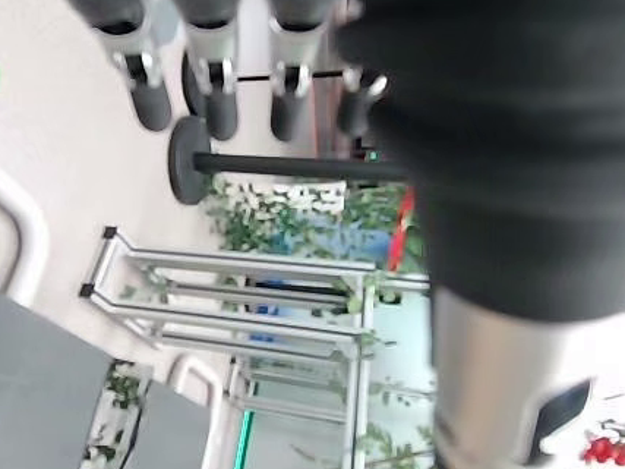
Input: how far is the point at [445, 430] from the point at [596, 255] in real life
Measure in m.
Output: 0.060 meters.
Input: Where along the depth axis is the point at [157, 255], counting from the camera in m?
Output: 1.270 meters.
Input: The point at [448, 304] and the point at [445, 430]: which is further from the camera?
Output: The point at [445, 430].
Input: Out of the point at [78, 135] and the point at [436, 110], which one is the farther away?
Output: The point at [78, 135].
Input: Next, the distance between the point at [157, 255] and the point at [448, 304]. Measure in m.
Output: 1.267 meters.
